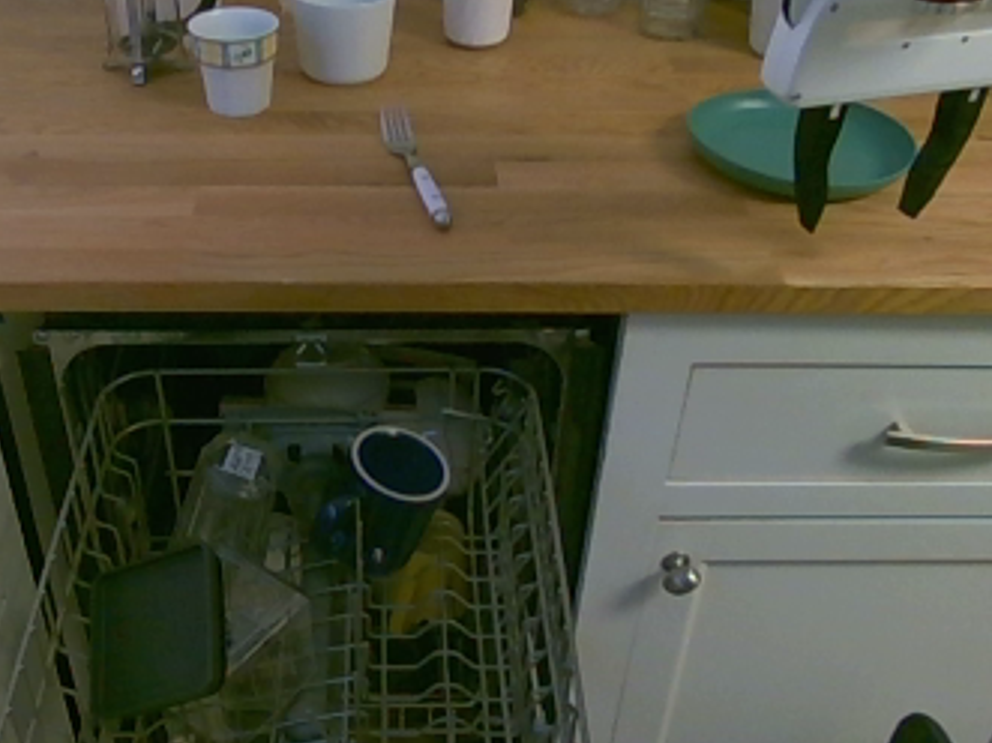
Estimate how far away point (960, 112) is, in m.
0.784
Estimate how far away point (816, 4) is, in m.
0.701
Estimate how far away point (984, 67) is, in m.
0.758
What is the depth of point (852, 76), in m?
0.735
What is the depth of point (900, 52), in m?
0.735
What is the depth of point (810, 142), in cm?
77.8
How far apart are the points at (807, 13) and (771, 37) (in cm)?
3.3
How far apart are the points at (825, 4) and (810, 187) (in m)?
0.132
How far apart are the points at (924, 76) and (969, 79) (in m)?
0.036
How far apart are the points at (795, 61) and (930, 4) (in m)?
0.084
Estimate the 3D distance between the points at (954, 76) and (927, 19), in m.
0.049
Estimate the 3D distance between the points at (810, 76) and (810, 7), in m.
0.043
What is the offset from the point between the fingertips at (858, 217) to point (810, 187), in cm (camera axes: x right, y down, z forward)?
-4.7, -1.4, -3.7
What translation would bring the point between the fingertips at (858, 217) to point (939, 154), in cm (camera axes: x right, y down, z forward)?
4.3, -3.8, -2.7
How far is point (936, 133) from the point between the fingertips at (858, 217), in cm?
7.2
